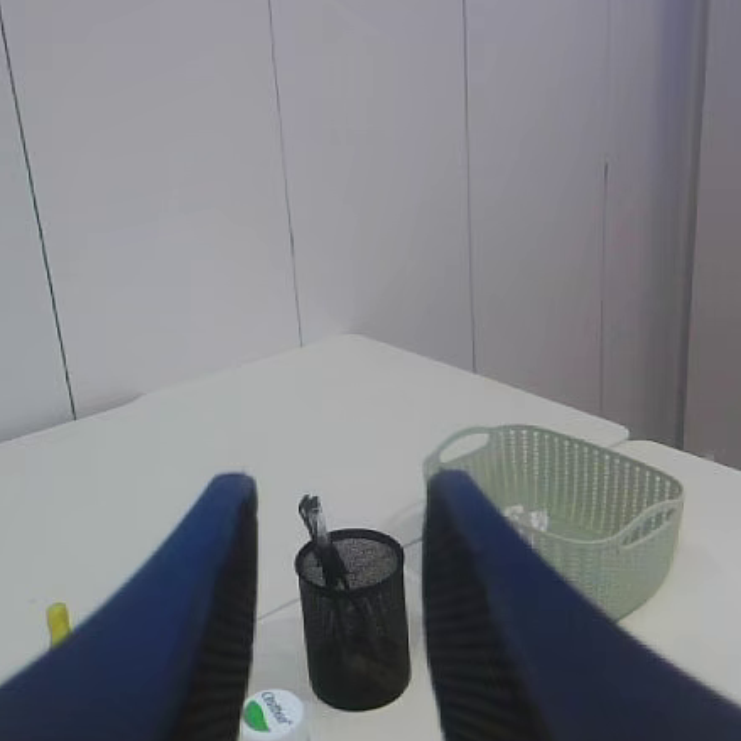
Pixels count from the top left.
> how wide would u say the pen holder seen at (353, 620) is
roughly 77 millimetres
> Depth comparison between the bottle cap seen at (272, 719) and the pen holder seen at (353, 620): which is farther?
the pen holder
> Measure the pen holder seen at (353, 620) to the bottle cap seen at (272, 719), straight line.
roughly 233 millimetres
